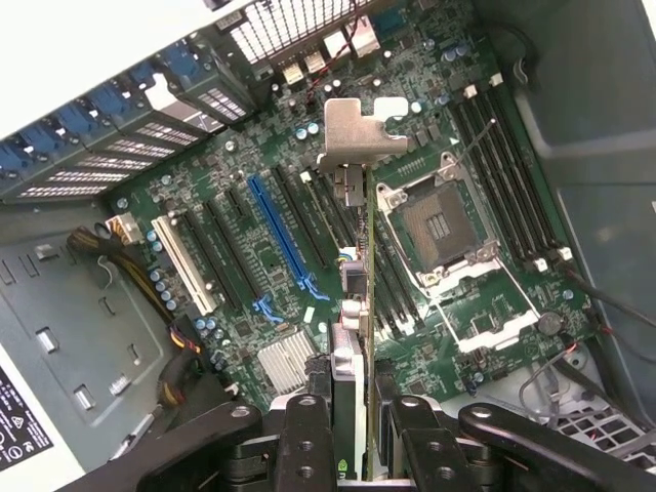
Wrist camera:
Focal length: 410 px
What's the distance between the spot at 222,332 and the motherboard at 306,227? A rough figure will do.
Roughly 11 centimetres in a straight line.

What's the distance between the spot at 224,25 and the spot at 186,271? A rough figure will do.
Roughly 20 centimetres in a straight line.

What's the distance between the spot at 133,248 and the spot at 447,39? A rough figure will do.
Roughly 29 centimetres in a straight line.

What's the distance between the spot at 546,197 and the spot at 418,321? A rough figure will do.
Roughly 14 centimetres in a straight line.

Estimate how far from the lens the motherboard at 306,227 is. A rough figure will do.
Looks like 32 centimetres.

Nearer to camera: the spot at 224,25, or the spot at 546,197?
The spot at 224,25 sits closer.

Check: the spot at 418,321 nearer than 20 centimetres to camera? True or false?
False

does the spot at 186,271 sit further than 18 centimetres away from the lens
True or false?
True

